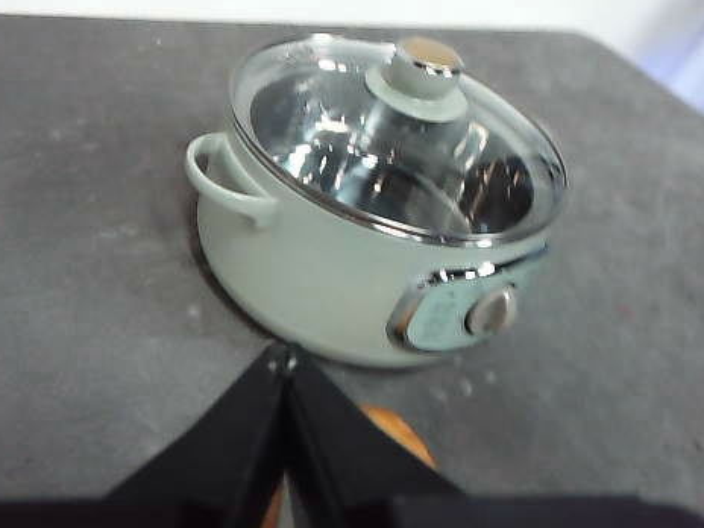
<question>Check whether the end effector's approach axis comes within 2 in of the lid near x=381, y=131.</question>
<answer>no</answer>
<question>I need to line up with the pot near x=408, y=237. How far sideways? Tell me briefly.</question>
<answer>My estimate is 3 in right.</answer>
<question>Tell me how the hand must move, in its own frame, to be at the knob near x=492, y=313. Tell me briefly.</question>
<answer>Move 5 in right, 5 in down and 10 in forward.</answer>
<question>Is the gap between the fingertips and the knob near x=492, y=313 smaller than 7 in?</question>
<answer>no</answer>
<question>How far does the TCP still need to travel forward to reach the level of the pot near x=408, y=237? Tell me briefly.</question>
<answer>Still 9 in.</answer>
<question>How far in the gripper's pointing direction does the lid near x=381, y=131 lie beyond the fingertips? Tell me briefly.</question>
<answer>Still 13 in.</answer>
